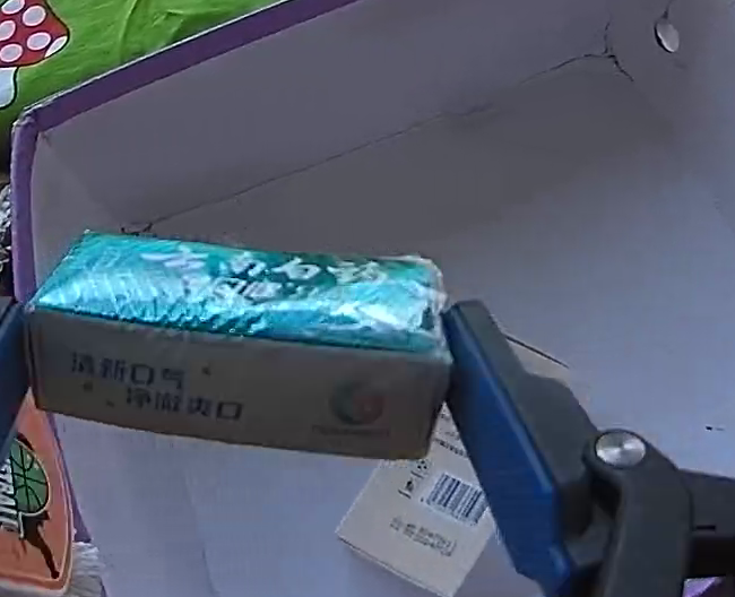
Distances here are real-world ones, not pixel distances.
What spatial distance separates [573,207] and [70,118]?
23.8cm

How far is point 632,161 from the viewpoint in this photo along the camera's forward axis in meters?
0.340

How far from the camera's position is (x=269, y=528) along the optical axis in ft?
0.953

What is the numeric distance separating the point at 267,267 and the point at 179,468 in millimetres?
210

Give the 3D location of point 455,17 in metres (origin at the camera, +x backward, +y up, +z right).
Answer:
(-0.290, 0.122, 0.042)

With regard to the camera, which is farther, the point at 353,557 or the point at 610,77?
the point at 610,77

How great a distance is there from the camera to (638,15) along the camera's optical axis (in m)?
0.323

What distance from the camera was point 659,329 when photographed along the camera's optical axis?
0.310 m

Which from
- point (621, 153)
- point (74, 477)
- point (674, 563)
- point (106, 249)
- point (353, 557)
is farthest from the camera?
point (621, 153)

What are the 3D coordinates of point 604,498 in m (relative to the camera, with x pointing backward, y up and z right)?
(-0.079, -0.025, 0.029)

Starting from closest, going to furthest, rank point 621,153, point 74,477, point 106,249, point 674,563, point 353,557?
1. point 674,563
2. point 106,249
3. point 74,477
4. point 353,557
5. point 621,153

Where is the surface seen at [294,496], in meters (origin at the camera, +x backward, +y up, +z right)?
(-0.293, -0.087, -0.028)

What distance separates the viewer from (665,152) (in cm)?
33.9

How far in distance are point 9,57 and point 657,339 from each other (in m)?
0.327

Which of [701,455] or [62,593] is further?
[701,455]

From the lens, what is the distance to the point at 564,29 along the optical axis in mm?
333

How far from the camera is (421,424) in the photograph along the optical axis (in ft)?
0.375

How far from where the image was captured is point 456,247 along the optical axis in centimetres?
33.3

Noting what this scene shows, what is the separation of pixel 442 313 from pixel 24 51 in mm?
251

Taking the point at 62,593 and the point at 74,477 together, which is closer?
the point at 62,593

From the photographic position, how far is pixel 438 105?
13.68 inches

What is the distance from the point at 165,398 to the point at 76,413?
1.6 centimetres

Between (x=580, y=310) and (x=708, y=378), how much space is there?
0.238 feet
